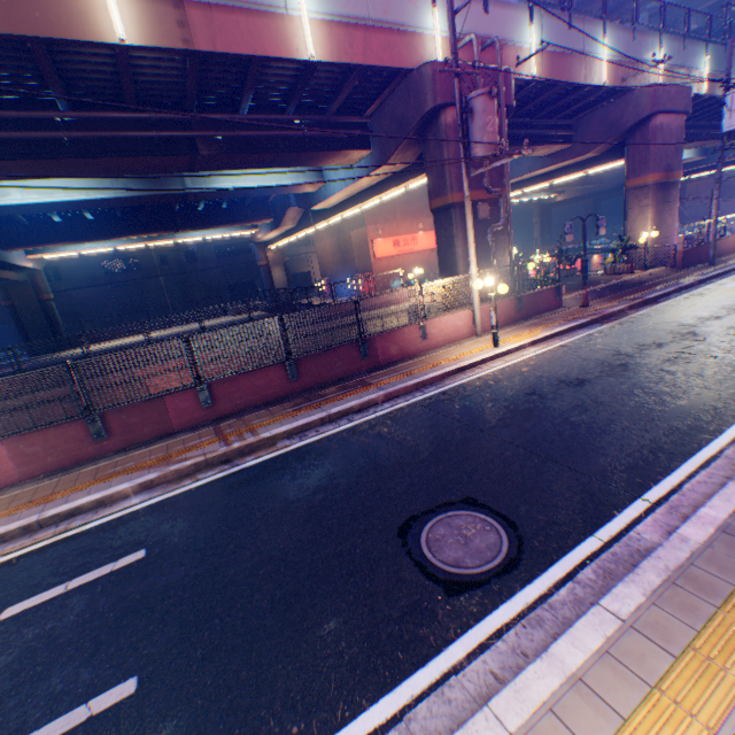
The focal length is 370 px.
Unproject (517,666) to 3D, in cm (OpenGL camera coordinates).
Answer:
(127, -253, -311)

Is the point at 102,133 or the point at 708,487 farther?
the point at 102,133

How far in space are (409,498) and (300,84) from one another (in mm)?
13652

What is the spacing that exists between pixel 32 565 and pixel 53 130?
12.6 metres

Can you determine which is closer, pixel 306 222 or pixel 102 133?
pixel 102 133

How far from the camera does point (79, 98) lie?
11.1 m

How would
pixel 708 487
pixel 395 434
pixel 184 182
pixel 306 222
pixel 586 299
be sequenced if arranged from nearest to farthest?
pixel 708 487 → pixel 395 434 → pixel 586 299 → pixel 184 182 → pixel 306 222

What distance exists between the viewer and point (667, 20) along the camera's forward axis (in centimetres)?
4109

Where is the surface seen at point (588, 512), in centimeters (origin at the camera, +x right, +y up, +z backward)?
(279, -183, -464)

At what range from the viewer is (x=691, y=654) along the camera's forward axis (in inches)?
110

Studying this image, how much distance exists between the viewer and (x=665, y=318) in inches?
482

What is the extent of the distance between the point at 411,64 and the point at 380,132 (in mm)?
2801

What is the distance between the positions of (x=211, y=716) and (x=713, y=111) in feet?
134

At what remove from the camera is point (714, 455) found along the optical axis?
17.3 feet

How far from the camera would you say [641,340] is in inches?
416

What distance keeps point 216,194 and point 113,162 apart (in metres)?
7.04

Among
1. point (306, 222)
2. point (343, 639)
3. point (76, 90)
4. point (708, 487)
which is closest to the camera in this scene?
point (343, 639)

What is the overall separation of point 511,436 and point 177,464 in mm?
6558

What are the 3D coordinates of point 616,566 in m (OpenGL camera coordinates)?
(2.60, -2.08, -3.84)

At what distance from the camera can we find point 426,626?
3586mm

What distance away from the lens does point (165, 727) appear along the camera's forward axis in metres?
3.13

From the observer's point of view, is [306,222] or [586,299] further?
[306,222]

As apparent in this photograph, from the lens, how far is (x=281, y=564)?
4.68m
